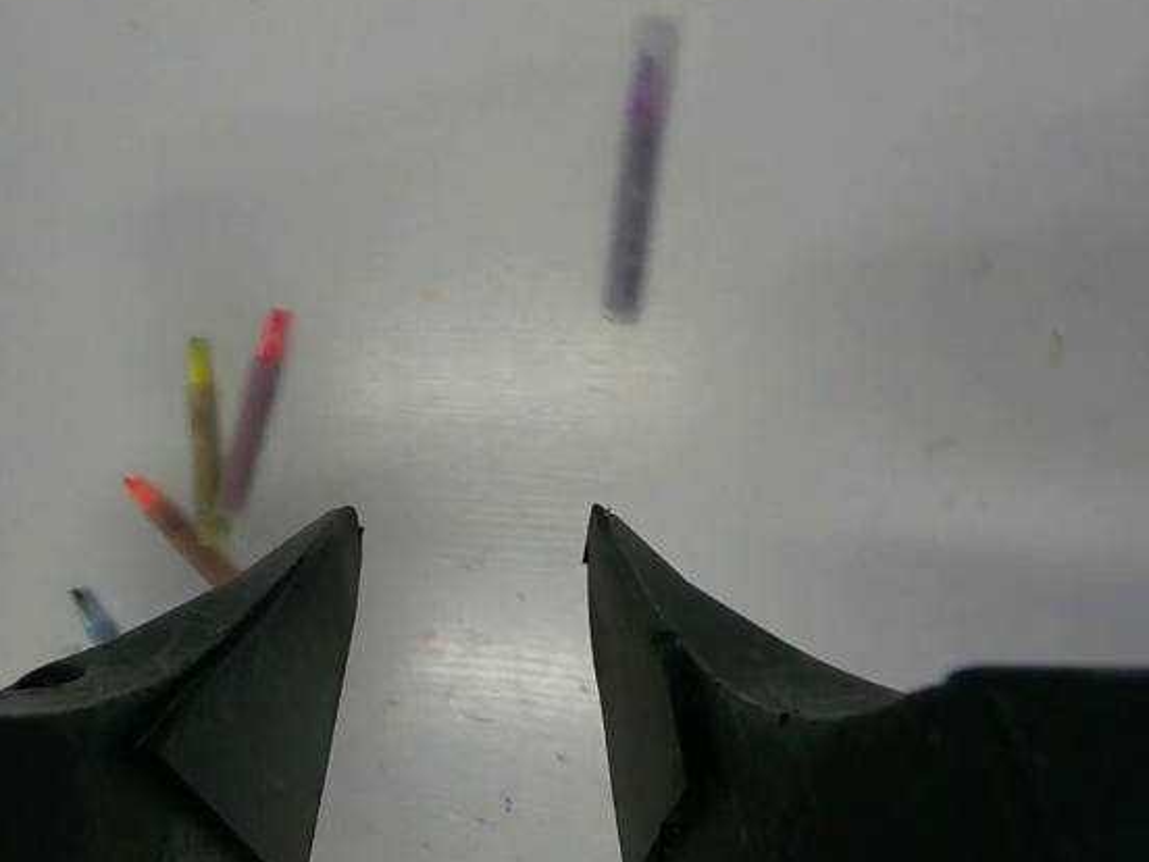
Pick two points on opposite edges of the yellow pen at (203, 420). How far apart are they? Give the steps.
True size ≈ 10.7 cm
Opposite edges: (198, 337), (213, 547)
Apparent size = √((213 - 198)² + (547 - 337)²) = 211 px
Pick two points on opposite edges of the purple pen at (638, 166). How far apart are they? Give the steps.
True size ≈ 12.0 cm
Opposite edges: (618, 319), (658, 20)
Apparent size = √((658 - 618)² + (319 - 20)²) = 302 px
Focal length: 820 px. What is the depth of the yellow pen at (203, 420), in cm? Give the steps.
Depth = focal length · true size / apparent size = 820 · 10.7 / 211 = 41.6 cm
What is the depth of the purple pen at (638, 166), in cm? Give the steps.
Depth = focal length · true size / apparent size = 820 · 12.0 / 302 = 32.6 cm
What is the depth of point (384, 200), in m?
0.376
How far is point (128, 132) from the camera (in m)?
0.442
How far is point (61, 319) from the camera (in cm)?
46.1
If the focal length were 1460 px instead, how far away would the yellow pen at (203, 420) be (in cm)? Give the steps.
Depth = focal length · true size / apparent size = 1460 · 10.7 / 211 = 74.0 cm
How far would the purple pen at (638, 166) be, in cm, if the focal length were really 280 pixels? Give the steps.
Depth = focal length · true size / apparent size = 280 · 12.0 / 302 = 11.1 cm
